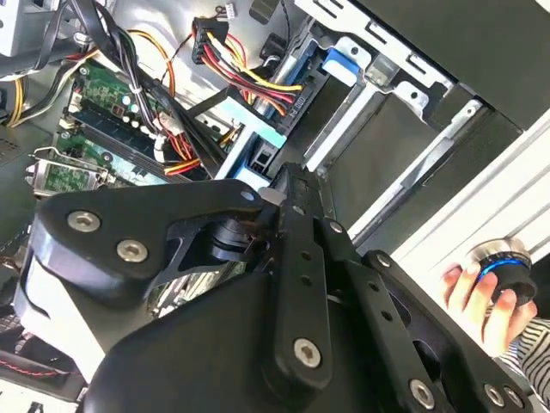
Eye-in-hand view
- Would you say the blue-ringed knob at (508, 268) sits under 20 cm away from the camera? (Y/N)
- N
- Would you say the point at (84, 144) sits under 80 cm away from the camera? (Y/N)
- Y
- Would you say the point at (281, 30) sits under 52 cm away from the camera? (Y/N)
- Y
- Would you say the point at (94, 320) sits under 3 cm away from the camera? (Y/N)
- N
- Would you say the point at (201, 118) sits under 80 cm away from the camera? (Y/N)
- Y
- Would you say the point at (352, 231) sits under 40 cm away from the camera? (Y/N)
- Y
